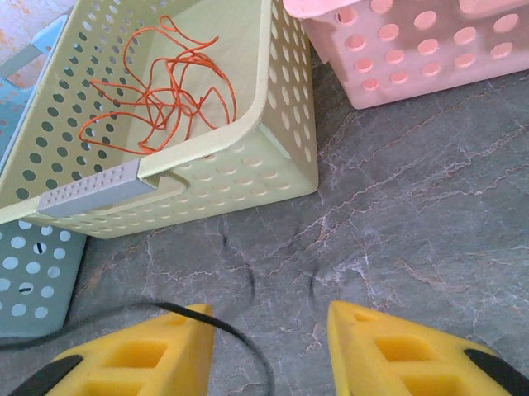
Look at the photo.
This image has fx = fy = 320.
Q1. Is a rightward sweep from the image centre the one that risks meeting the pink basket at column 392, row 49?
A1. Yes

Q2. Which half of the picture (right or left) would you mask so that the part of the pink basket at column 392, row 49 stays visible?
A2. Left

